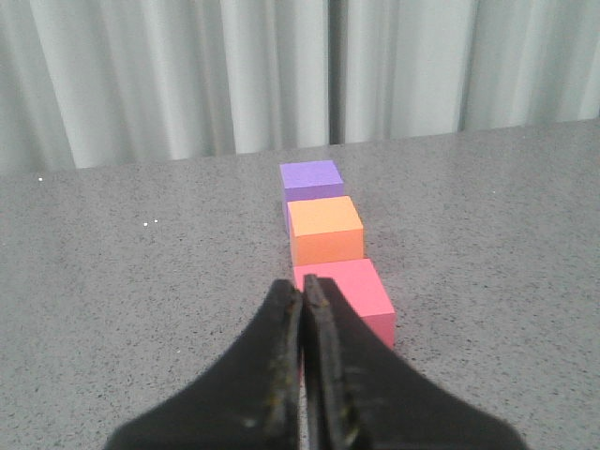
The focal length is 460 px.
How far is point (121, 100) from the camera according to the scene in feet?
2.212

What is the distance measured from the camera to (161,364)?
35.0 centimetres

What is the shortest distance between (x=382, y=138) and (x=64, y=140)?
0.489m

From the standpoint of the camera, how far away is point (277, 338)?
0.087 m

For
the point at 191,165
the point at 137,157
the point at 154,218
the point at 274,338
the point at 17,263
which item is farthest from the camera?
the point at 137,157

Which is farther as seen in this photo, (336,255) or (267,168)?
(267,168)

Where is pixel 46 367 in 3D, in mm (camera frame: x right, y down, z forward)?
(-193, 124, 352)

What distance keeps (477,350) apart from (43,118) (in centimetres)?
64.2

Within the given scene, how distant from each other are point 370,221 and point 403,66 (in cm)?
31.1

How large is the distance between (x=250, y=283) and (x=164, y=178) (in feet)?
0.880

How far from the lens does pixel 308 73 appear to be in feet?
2.191

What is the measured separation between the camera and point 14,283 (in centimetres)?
44.2

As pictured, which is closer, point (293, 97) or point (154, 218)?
point (154, 218)

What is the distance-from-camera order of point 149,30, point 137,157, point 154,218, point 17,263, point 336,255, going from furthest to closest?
point 137,157 > point 149,30 > point 154,218 > point 17,263 > point 336,255

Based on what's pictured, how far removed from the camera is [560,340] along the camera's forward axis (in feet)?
1.166

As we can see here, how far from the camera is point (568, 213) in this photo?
51.0cm

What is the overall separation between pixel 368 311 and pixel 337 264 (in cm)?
5.4

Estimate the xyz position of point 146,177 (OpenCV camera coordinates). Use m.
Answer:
(-0.212, -0.036, 0.635)

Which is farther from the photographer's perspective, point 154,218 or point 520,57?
point 520,57

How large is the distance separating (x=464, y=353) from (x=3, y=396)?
0.337 meters

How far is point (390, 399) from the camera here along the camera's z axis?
0.066 meters

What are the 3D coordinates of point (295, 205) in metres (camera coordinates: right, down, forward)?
(-0.005, 0.002, 0.429)

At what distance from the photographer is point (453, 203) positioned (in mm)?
543
